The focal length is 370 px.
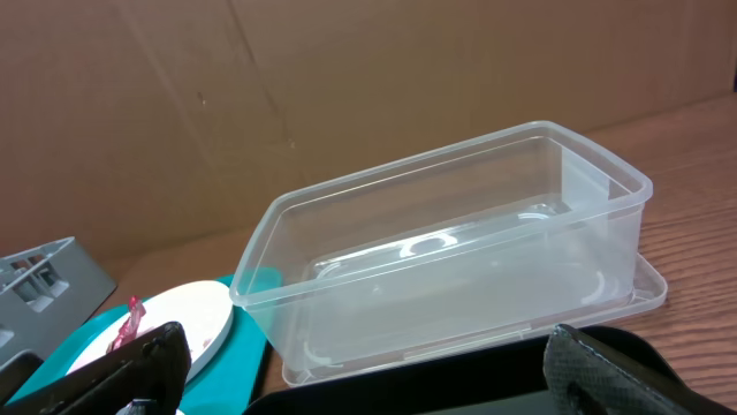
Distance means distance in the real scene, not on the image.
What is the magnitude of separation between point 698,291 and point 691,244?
60 mm

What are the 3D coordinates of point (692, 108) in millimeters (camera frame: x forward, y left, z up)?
(546, -483, 143)

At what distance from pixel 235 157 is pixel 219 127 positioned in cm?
5.4

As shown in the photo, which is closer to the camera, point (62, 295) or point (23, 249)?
point (62, 295)

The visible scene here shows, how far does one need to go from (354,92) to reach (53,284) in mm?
516

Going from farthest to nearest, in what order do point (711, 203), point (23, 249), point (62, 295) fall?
point (23, 249), point (62, 295), point (711, 203)

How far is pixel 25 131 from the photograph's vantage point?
605 millimetres

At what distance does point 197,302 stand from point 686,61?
0.76m

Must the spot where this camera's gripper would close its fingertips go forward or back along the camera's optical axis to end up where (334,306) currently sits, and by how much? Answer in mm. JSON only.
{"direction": "forward", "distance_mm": 189}

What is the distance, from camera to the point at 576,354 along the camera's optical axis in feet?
0.27

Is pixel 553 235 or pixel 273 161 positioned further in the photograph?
pixel 273 161

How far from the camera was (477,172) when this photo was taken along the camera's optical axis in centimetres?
42.3

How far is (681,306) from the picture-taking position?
0.28 metres

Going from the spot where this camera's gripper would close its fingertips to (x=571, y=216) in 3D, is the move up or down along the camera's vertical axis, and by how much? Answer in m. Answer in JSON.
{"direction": "up", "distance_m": 0.028}

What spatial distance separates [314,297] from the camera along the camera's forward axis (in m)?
0.28

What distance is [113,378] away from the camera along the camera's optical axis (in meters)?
0.07

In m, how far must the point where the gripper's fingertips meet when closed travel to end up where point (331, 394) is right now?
0.20

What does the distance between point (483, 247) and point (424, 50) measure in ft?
1.26

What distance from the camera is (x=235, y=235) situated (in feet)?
2.15

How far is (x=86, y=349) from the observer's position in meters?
0.43

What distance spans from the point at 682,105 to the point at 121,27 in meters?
0.84

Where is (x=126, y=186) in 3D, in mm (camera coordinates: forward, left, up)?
(648, 418, 35)

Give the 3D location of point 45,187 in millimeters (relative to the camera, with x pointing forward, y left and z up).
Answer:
(651, 563, 33)

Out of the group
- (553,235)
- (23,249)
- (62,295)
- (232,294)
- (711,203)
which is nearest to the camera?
(553,235)

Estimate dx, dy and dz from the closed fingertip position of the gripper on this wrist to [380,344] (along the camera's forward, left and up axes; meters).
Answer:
(0.216, -0.013, -0.080)

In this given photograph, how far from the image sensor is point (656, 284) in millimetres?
289

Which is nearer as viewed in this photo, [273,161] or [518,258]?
[518,258]
